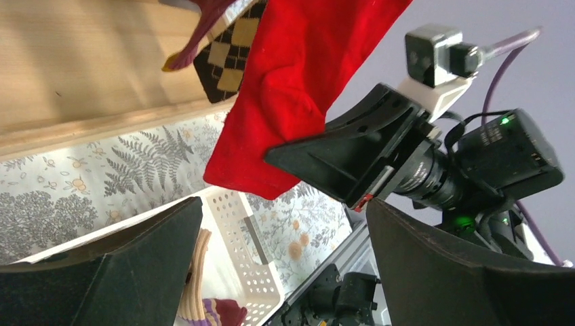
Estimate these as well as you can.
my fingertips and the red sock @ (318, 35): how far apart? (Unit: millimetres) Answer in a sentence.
It measures 120 mm.
